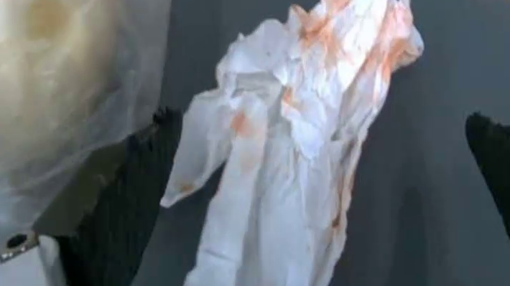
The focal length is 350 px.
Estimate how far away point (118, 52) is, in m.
0.102
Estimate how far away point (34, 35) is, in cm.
8.0
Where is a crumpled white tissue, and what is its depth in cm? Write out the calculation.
Pixel: (289, 180)
Edges: (184, 122), (351, 189)
Span in pixels = √((351 - 184)² + (189 - 122)²) = 180 px
Real span ≈ 6.3 cm
Distance = focal length · real span / span in pixels = 350 · 6.3 / 180 = 12.2 cm
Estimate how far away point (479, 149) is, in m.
0.117
